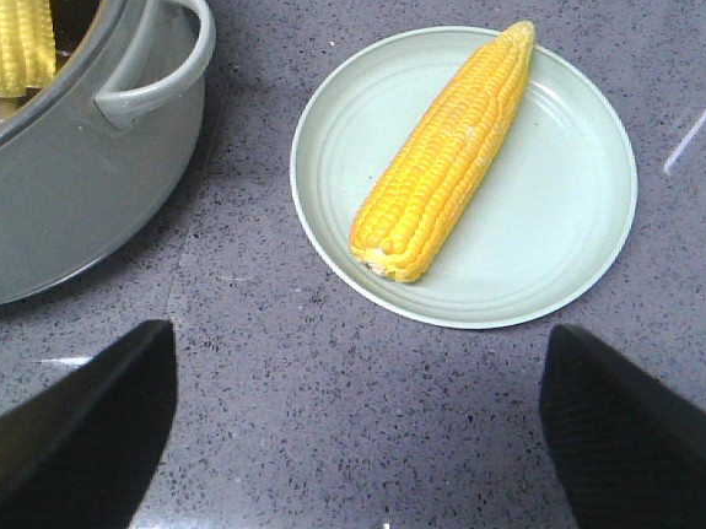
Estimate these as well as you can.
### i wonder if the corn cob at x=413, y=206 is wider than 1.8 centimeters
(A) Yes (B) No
A

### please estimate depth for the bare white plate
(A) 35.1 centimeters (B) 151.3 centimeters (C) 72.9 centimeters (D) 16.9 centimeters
A

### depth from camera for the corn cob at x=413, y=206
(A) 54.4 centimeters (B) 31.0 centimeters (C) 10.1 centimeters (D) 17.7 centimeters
B

